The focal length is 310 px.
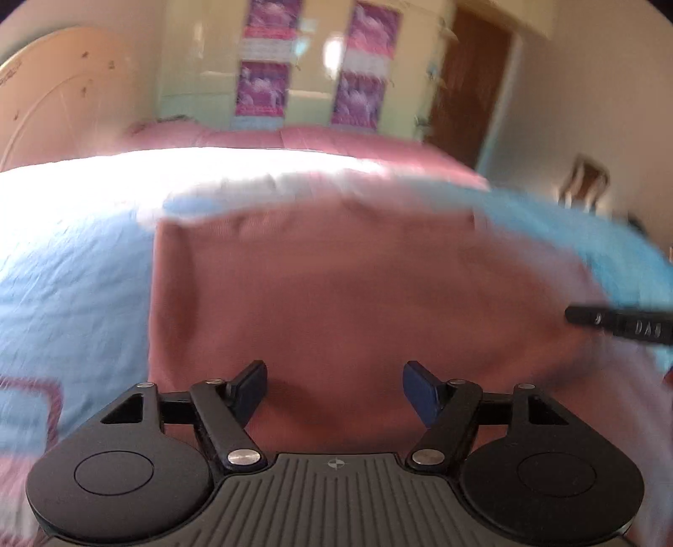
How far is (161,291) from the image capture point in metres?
0.17

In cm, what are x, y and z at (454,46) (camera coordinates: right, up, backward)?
(107.6, 225.9, -207.1)

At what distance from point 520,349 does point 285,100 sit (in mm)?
2439

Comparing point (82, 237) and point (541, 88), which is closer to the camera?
point (82, 237)

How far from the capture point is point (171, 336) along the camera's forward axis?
0.15 meters

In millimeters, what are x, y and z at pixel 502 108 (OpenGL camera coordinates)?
(1774, 1996, -2621)

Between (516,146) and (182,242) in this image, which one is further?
(516,146)

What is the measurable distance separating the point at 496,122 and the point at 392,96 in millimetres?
1429

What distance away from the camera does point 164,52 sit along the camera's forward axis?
4.804 feet

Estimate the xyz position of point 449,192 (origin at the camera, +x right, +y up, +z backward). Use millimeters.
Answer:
(169, 153, -438)

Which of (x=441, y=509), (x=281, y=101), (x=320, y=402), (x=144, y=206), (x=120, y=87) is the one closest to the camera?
(x=441, y=509)

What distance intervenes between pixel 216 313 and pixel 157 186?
0.700 feet

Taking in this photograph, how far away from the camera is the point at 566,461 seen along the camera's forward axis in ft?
0.16

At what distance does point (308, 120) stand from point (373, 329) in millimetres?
2445

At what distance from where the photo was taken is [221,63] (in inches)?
67.36

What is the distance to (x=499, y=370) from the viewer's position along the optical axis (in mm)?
175

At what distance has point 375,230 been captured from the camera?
0.28m

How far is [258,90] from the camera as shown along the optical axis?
194.0 cm

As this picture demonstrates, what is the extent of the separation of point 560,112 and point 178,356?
134.55 inches

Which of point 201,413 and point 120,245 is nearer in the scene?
point 201,413

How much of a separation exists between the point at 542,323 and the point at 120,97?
184.9 centimetres

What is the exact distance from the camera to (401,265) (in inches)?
9.61

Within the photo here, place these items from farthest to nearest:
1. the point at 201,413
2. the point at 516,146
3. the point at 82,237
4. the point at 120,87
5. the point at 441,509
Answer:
the point at 516,146, the point at 120,87, the point at 82,237, the point at 201,413, the point at 441,509
